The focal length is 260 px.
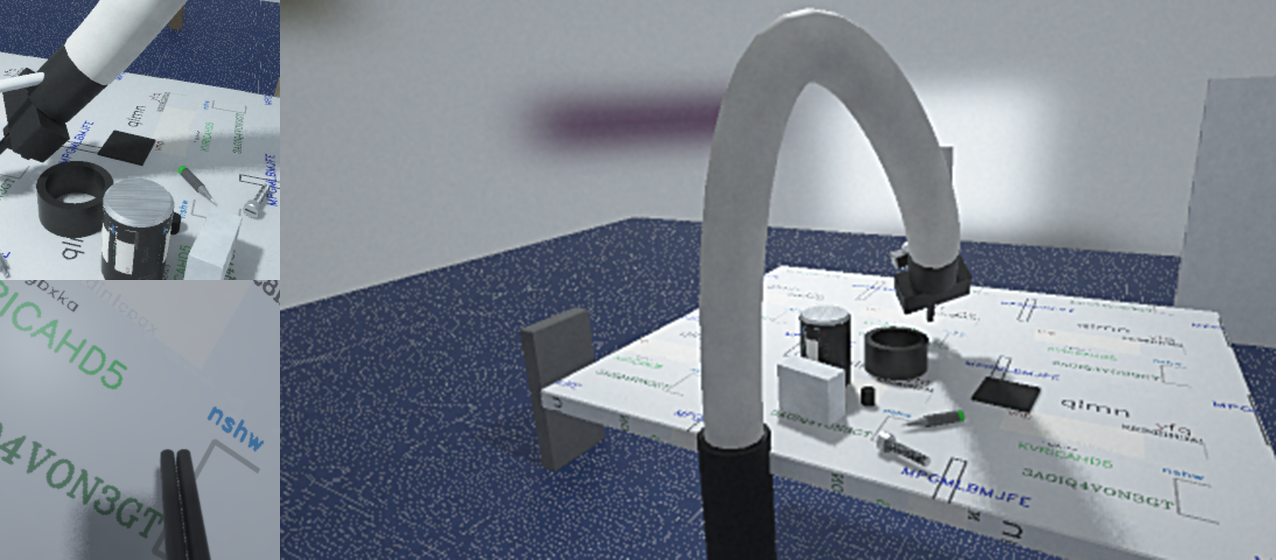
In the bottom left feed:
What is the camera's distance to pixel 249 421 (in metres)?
0.145

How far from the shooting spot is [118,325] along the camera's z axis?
0.424 ft

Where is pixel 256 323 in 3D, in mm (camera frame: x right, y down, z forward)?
(67, -55, 148)

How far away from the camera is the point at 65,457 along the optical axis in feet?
0.398

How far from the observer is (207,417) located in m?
0.139

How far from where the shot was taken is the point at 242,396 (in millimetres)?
144

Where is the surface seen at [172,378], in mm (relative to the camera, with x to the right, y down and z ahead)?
(17, -22, 135)

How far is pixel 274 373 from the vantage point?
0.491 ft

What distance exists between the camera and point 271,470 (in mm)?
147

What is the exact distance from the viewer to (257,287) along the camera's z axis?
0.149 m

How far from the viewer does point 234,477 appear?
0.465 ft

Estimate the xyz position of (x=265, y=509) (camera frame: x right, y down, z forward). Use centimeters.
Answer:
(7.1, 5.1, 14.6)
